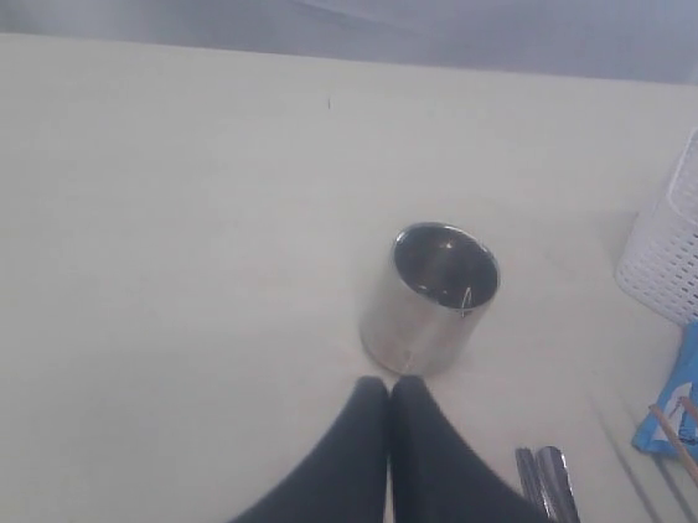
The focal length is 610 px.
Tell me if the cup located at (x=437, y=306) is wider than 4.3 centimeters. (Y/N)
Y
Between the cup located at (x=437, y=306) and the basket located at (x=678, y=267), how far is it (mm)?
214 millimeters
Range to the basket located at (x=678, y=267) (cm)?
44.5 centimeters
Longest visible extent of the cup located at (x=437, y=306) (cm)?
9.6 centimeters
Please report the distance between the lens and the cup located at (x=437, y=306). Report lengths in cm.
33.4 centimeters
